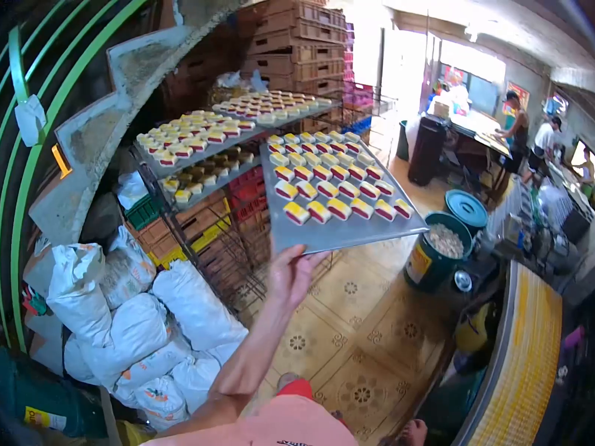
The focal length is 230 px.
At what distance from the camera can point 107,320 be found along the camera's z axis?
2.289 ft

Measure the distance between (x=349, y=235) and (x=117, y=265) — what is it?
104.5 centimetres

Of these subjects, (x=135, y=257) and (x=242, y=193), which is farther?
(x=242, y=193)

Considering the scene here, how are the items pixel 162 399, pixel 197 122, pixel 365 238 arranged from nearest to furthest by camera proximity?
pixel 365 238, pixel 197 122, pixel 162 399

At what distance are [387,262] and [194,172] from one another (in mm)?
1620

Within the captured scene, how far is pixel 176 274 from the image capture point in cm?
99.3

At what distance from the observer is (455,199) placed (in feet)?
4.902

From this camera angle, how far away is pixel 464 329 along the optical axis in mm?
1026

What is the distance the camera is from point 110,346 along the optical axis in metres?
0.674

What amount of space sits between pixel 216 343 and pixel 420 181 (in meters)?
2.544

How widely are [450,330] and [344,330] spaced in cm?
76.8

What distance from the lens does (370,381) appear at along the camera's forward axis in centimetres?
112.6

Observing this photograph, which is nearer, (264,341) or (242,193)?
(264,341)

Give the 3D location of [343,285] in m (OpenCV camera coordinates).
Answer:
(0.350, 0.472, 1.665)

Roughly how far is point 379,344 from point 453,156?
2.396m

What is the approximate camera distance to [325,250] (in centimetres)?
42.1

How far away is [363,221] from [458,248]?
54.04 inches

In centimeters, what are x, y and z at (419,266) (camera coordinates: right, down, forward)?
(84.3, 29.6, 140.0)

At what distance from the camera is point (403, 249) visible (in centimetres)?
183.3

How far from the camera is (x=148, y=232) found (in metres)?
0.899

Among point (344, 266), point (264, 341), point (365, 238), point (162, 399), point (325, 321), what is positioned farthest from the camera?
point (344, 266)

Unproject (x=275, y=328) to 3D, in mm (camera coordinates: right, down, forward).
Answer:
(-39, 186, 373)
